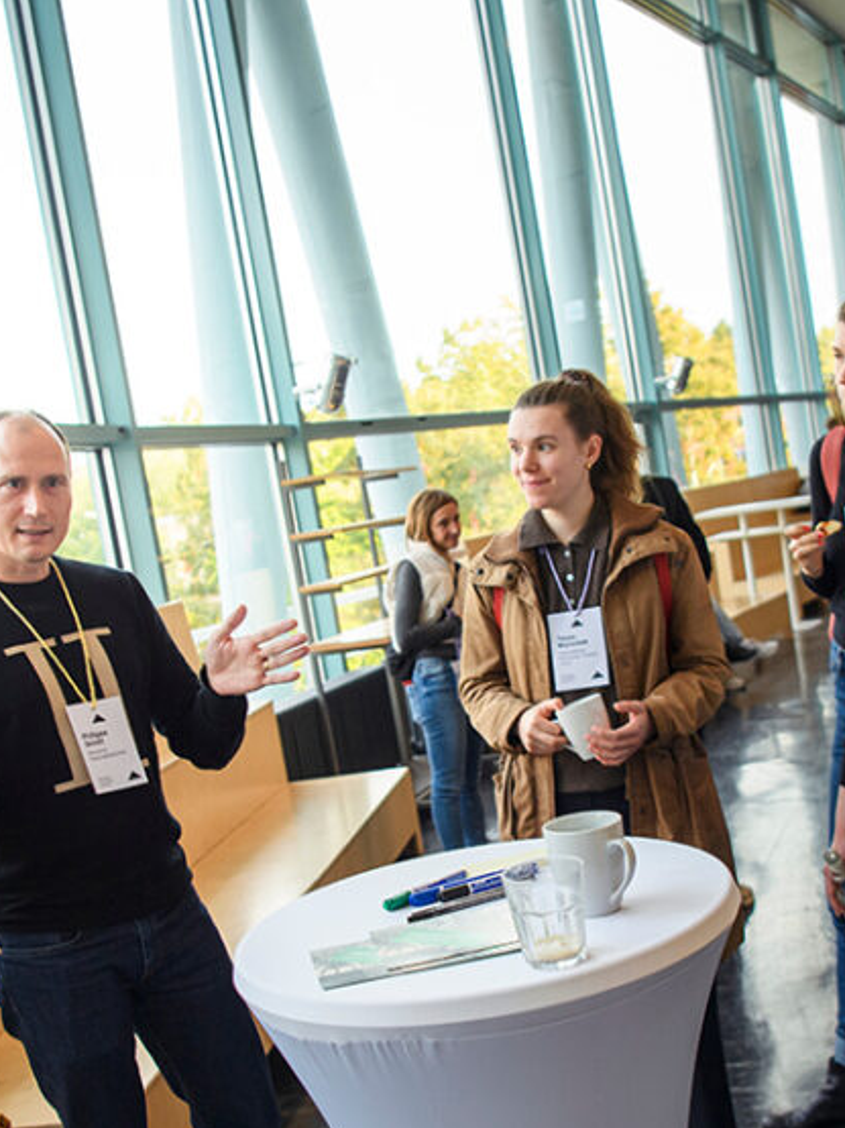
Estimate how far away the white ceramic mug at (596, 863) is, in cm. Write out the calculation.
Edges: (575, 812), (612, 913)
Actual size parallel to the image plane: about 16.5 cm
Size in the image = sqrt((612 - 575)^2 + (913 - 812)^2) = 108 px
Focal length: about 1320 px
Depth = focal length * actual size / size in the image = 1320 * 16.5 / 108 = 201.7 cm
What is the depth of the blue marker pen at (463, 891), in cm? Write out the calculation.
Edges: (412, 896), (503, 882)
Actual size parallel to the image plane: about 14.9 cm
Size in the image = sqrt((503 - 412)^2 + (896 - 882)^2) = 92 px
Depth = focal length * actual size / size in the image = 1320 * 14.9 / 92 = 213.8 cm
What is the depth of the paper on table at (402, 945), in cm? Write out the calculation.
Edges: (313, 973), (514, 924)
Actual size parallel to the image plane: about 30.5 cm
Size in the image = sqrt((514 - 313)^2 + (973 - 924)^2) = 207 px
Depth = focal length * actual size / size in the image = 1320 * 30.5 / 207 = 194.5 cm
